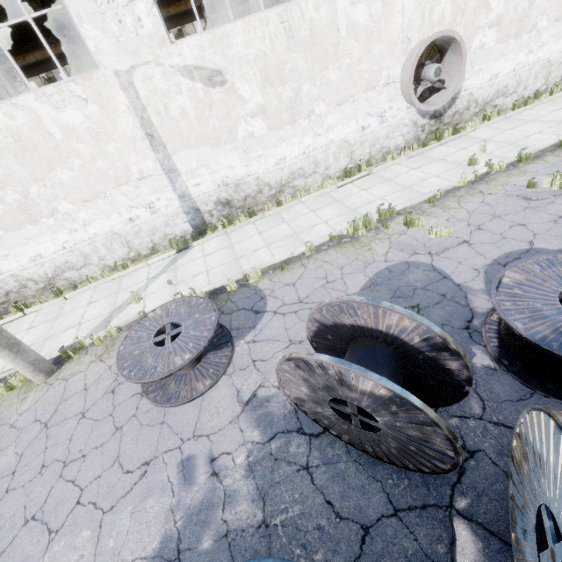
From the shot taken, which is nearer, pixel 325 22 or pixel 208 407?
pixel 208 407

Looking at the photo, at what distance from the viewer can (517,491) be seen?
2777 millimetres

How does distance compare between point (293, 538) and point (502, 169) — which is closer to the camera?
point (293, 538)

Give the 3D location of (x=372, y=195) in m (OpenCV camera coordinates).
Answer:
(3.07, -2.87, 9.41)

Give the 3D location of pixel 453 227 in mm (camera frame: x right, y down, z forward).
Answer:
(4255, -1310, 6930)

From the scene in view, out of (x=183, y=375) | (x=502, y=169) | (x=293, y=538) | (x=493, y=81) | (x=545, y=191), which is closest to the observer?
(x=293, y=538)

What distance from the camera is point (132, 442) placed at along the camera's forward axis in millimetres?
4910

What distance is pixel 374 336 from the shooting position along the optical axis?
343 cm

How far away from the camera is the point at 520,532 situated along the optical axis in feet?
8.69

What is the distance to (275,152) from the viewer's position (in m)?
9.96

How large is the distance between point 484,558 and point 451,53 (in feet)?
43.8

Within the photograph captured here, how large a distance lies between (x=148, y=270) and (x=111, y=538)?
24.2 ft

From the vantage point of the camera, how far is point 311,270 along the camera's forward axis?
7.21 meters

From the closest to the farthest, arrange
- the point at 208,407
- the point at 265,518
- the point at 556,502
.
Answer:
the point at 556,502 → the point at 265,518 → the point at 208,407

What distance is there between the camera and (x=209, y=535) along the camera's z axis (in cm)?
360

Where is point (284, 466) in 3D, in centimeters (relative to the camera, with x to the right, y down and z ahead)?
(6, 262, 396)

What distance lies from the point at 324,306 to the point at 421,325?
1.11 m

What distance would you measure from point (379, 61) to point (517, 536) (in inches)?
469

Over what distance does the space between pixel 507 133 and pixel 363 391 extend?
1226 cm

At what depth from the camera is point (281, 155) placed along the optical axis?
1009cm

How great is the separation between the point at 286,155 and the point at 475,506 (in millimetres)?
10116

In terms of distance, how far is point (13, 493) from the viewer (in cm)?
480
